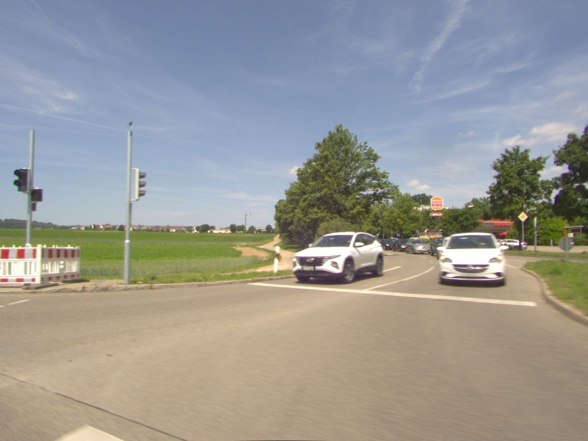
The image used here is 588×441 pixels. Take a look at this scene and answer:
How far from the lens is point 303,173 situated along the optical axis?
106 feet

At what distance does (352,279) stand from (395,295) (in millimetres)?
2739

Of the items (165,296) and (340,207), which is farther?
(340,207)

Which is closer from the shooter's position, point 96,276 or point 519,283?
point 519,283

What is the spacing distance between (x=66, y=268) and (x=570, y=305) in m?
12.5

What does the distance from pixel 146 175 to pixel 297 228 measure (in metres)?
36.4

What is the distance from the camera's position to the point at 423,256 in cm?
3139

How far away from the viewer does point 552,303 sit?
7.22 m

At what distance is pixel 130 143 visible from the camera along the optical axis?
34.1 feet

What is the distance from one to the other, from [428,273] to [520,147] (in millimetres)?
34545

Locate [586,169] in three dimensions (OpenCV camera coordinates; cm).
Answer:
(2471, -409, 3158)

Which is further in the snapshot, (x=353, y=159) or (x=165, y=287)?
(x=353, y=159)

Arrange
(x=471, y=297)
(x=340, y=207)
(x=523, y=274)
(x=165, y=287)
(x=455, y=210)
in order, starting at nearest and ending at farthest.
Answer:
(x=471, y=297), (x=165, y=287), (x=523, y=274), (x=340, y=207), (x=455, y=210)

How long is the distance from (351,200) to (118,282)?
72.0 ft

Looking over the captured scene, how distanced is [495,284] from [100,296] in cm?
1069

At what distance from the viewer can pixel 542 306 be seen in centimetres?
722

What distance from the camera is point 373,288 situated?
1032 cm

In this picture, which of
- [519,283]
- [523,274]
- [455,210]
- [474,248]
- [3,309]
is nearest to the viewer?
[3,309]

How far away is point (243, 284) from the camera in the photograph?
11238mm

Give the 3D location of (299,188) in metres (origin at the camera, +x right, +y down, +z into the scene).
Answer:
(0.46, -2.59, 30.69)

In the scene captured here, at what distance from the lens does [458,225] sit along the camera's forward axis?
5401 centimetres

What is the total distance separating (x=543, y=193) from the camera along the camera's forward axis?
3984cm

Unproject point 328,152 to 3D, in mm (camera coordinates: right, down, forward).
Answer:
(3217, -6112, 34186)
